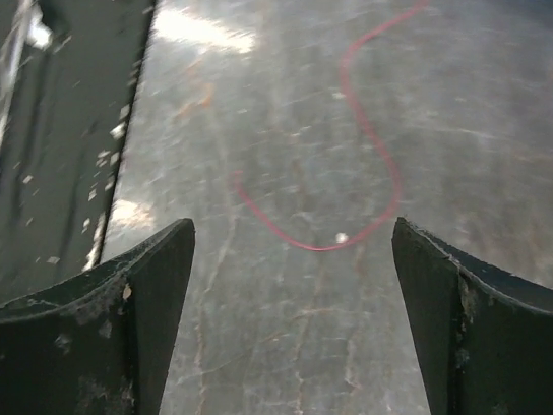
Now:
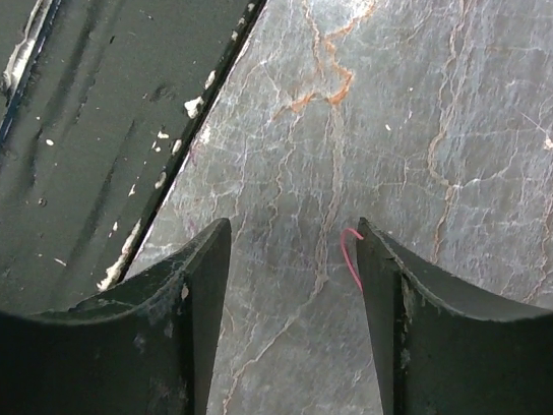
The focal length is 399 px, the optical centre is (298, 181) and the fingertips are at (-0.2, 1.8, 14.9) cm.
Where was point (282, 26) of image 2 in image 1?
[160, 69]
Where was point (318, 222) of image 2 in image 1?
[219, 180]
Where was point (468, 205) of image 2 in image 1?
[306, 144]
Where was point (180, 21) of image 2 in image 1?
[95, 82]
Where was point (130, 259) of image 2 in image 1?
[102, 243]
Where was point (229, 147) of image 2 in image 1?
[148, 150]
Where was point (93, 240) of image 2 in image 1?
[72, 238]
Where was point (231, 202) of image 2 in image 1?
[160, 184]
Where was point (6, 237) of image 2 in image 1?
[11, 253]
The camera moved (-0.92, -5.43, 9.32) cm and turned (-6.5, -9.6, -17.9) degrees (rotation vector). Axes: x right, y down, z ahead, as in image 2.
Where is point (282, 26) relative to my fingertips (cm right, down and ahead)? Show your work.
Same point in image 1: (160, 69)
Lens distortion: small
With the camera's turn undone = (160, 69) rotated by (6.5, 9.6, 17.9) degrees = (274, -4)
Shift in y = -4 - 26 = -30 px
Pixels from centre = -4 - 181 = -185 px
Depth = (focal length * move down - pixels from centre * move ahead) / shift = (399 * (-5.43) - (-185) * 9.32) / (-30) = (-2166.57 - (-1724.2)) / (-30) = -442.37 / (-30) = 14.7 cm
Right of the camera = (x - centre x) * depth / focal length = (282 - 298) * 14.7 / 399 = -0.6 cm
Down from the camera = (y - centre y) * depth / focal length = (26 - 181) * 14.7 / 399 = -5.7 cm
From the fingertips = (right, down, depth) - fingertips = (-0.6, -5.7, 14.7) - (-0.2, 1.8, 14.9) = (-0.4, -7.5, -0.2) cm
Between the fingers? no
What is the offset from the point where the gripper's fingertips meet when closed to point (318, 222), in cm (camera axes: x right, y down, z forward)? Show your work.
Same point in image 1: (219, 180)
Lens distortion: small
With the camera's turn undone = (219, 180) rotated by (6.5, 9.6, 17.9) degrees = (297, 122)
Shift in y = 122 - 222 = -100 px
Pixels from centre = 122 - 181 = -59 px
Depth = (focal length * move down - pixels from centre * move ahead) / shift = (399 * (-5.43) - (-59) * 9.32) / (-100) = (-2166.57 - (-549.88)) / (-100) = -1616.69 / (-100) = 16.2 cm
Right of the camera = (x - centre x) * depth / focal length = (318 - 298) * 16.2 / 399 = 0.8 cm
Down from the camera = (y - centre y) * depth / focal length = (222 - 181) * 16.2 / 399 = 1.7 cm
From the fingertips = (right, down, depth) - fingertips = (0.8, 1.7, 16.2) - (-0.2, 1.8, 14.9) = (1.0, -0.1, 1.3) cm
Between the fingers? maybe
